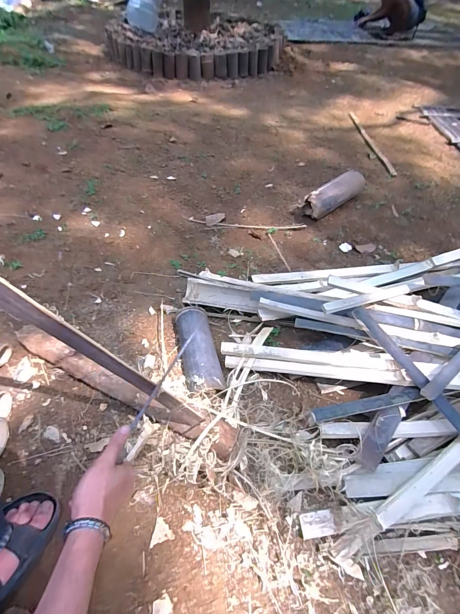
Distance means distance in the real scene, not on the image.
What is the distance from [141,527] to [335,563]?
352 millimetres

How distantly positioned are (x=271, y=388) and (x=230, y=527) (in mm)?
307

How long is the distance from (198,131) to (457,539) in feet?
6.319

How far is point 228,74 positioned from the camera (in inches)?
89.63

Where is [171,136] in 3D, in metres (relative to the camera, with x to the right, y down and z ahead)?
(-0.315, -0.916, 1.651)

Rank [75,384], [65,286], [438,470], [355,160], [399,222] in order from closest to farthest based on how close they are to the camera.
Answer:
[438,470], [75,384], [65,286], [399,222], [355,160]

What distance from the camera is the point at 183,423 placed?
646 mm

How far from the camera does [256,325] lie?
0.891 m

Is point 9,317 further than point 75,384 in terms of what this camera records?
Yes

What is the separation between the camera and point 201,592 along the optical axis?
515mm

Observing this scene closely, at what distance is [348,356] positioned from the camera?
75.6 centimetres

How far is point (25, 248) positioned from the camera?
1.067m

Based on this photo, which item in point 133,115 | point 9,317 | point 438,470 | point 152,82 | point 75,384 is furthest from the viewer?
point 152,82

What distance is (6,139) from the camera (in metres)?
1.531

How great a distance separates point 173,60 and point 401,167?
5.865 feet

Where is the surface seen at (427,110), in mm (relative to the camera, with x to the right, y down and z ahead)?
(1313, -1309, 2049)

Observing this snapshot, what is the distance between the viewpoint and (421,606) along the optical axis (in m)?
0.519

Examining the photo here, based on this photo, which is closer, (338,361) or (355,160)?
(338,361)

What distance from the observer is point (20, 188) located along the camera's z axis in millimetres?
1267

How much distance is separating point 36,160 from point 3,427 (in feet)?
4.161

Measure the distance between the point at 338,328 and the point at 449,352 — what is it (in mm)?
267

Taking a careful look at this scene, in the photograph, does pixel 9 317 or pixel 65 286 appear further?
pixel 65 286

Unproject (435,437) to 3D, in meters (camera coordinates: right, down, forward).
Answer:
(0.444, 0.281, 0.663)
